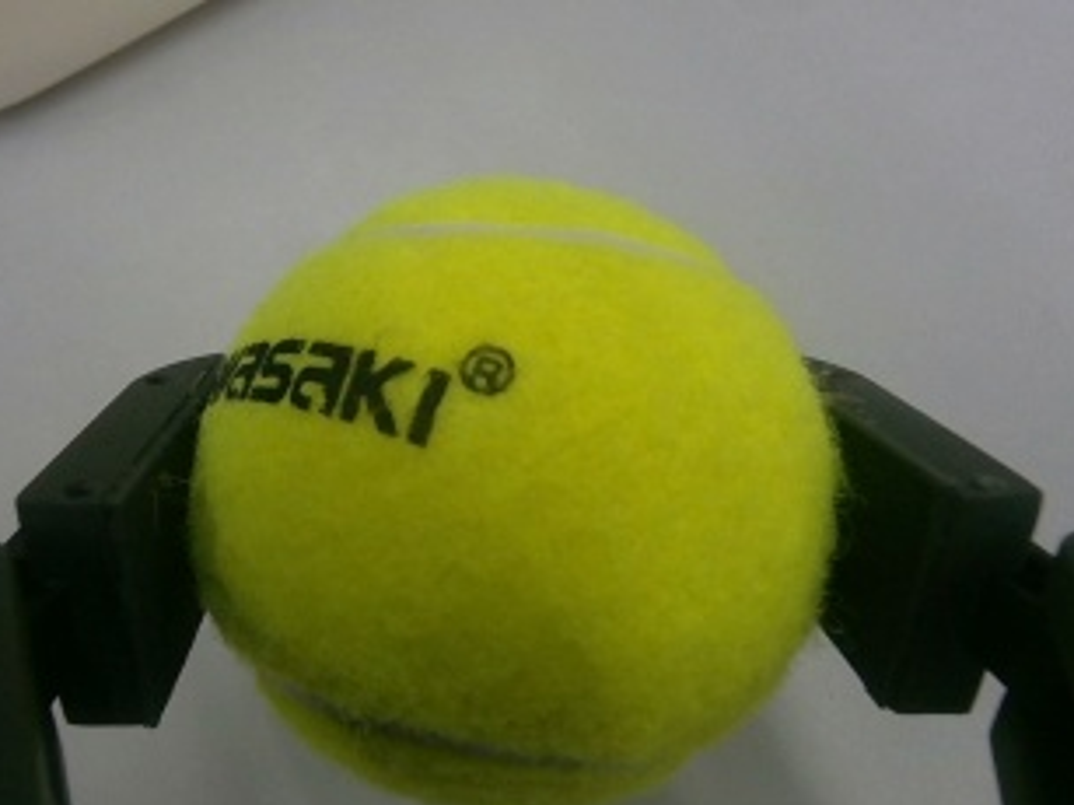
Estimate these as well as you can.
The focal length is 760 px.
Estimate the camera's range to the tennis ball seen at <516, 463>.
About 2.6 inches.

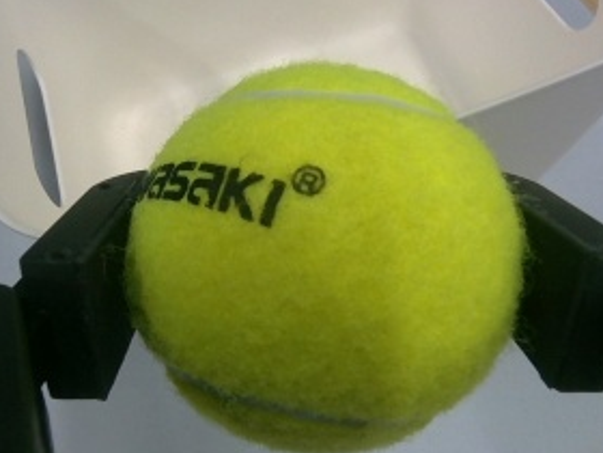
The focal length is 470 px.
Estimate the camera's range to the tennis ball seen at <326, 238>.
About 2.6 inches.

